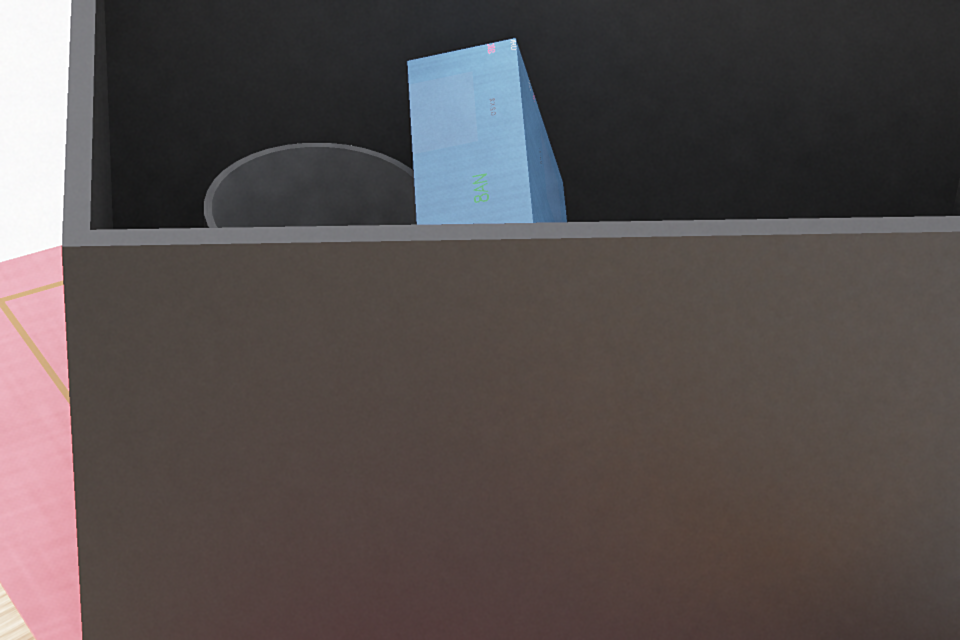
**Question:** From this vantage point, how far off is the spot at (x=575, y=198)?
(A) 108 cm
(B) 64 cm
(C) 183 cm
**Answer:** A

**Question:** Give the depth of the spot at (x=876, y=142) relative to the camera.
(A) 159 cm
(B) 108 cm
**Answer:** B

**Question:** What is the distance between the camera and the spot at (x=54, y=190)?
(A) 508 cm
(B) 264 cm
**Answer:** B

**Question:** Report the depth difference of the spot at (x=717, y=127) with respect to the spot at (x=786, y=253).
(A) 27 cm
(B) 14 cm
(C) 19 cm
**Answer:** A

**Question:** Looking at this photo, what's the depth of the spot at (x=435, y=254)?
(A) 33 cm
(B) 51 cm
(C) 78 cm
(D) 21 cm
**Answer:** C

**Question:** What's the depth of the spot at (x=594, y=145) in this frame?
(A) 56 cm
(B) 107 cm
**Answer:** B

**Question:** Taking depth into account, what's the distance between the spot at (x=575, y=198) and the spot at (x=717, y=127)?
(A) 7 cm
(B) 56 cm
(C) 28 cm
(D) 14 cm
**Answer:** A

